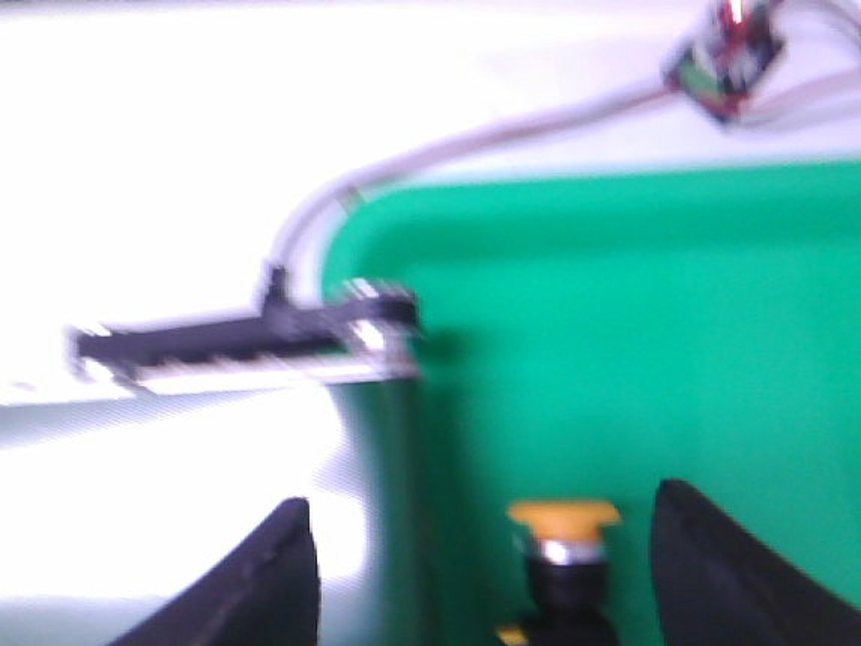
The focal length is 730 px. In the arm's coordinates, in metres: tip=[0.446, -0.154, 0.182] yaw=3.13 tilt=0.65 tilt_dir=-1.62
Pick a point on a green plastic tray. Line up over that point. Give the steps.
Green plastic tray: pixel (743, 334)
Spot straight below the gripper: (478, 557)
Offset right in the picture ≈ 0.105 m
Offset up in the picture ≈ 0.079 m
Picture right, in the arm's axes = (cos(yaw), sin(yaw)) = (cos(3.13), sin(3.13)) = (-1.000, 0.012)
Picture up, in the arm's axes = (-sin(yaw), cos(yaw)) = (-0.012, -1.000)
Move = offset right × picture right + offset up × picture up = 0.105 × (-1.000, 0.012) + 0.079 × (-0.012, -1.000) = (-0.106, -0.078) m
Goal = tip + move = (0.446, -0.154) + (-0.106, -0.078) = (0.340, -0.232) m
Length of the move = √((-0.106)² + (-0.078)²) = 0.132 m
Lined up before the move (within 0.02 m)? 0.132 ≥ 0.02, so no
